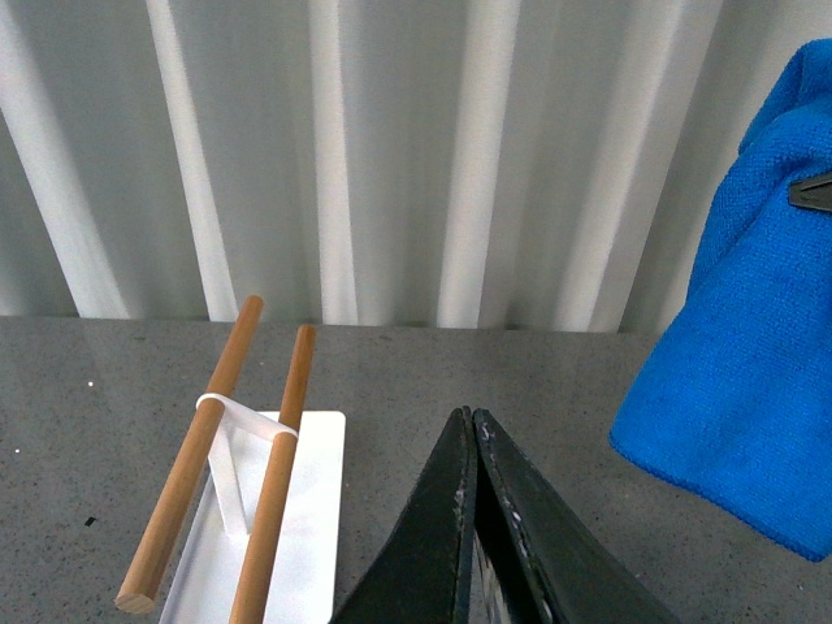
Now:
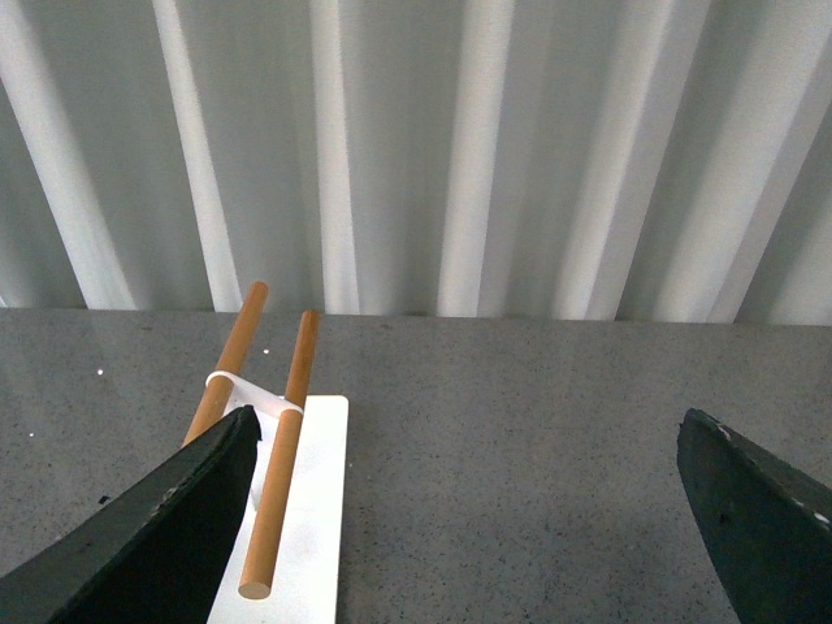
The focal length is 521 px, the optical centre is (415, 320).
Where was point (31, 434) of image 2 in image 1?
[17, 451]
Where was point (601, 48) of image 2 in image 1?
[607, 56]
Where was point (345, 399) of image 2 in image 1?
[342, 415]
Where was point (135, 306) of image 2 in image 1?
[129, 314]
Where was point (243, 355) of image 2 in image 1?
[236, 373]
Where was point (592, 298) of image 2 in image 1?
[595, 310]
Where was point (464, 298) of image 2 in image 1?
[465, 308]
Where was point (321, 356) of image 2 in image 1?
[318, 369]
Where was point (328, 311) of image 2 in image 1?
[325, 321]
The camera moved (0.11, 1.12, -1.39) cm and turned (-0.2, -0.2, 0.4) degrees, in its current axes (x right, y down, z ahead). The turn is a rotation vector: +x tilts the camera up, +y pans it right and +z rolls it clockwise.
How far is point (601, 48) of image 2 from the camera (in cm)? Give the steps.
Match in image 1: (607, 56)
Lens distortion: small
With the camera's turn undone = (607, 56) rotated by (0.2, 0.2, -0.4) degrees = (608, 52)
Parallax in x = 608 - 601 = 7 px, too small to triangulate
Estimated depth ≈ 51.5 cm
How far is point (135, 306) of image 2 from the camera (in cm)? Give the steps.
Match in image 1: (129, 314)
Lens distortion: small
With the camera's turn undone = (129, 314) rotated by (0.2, 0.2, -0.4) degrees = (131, 314)
Parallax in y = 314 - 306 = 8 px, too small to triangulate
Estimated depth ≈ 64.7 cm
